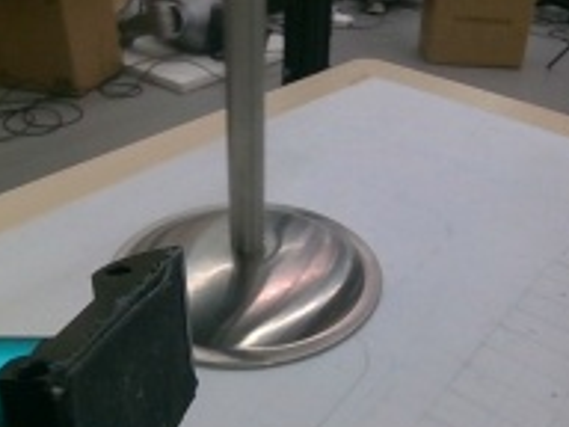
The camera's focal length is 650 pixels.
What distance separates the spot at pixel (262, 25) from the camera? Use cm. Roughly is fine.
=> The spot at pixel (262, 25) sits about 29 centimeters away.
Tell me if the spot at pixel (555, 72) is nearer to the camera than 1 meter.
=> nope
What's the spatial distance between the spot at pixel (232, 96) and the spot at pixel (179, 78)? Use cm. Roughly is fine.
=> My estimate is 212 centimeters.
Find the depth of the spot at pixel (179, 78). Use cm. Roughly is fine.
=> Roughly 236 centimeters.
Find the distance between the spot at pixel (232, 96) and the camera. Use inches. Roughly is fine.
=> Its depth is about 12 inches.
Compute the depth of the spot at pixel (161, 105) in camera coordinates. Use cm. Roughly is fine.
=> Depth: 224 centimeters.
